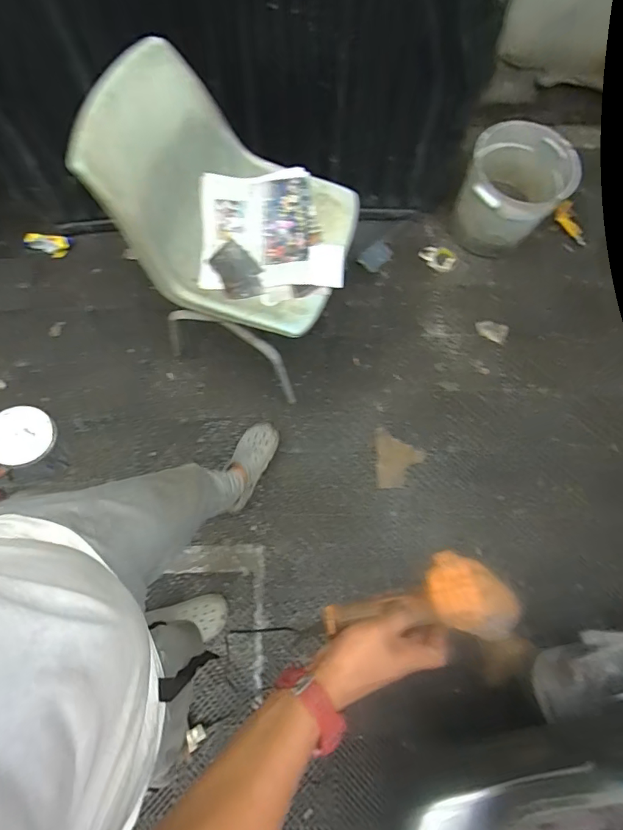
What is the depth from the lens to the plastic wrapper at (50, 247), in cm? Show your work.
Edges: (22, 241), (71, 246)
Real span across the line of sight ≈ 17.1 cm
Span in the image = sqrt((71 - 22)^2 + (246 - 241)^2) = 49 px
Focal length ≈ 440 px
Distance from the camera = focal length * real span / span in the image = 440 * 17.1 / 49 = 153.6 cm
